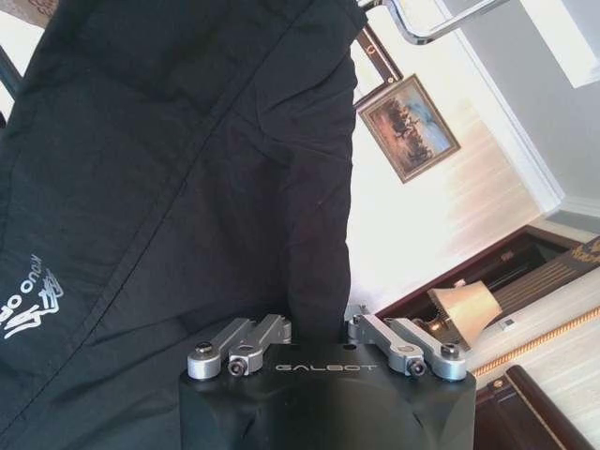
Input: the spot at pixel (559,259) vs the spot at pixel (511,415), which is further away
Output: spot at pixel (559,259)
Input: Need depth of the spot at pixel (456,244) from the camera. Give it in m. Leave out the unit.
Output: 3.6
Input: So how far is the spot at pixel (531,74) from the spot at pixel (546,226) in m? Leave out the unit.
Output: 1.3
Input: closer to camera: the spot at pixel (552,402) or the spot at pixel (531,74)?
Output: spot at pixel (552,402)
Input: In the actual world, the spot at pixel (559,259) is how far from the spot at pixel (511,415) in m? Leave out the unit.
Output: 1.4
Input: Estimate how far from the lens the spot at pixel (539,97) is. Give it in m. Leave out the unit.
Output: 2.8
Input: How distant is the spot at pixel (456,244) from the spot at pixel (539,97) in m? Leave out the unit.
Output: 1.4
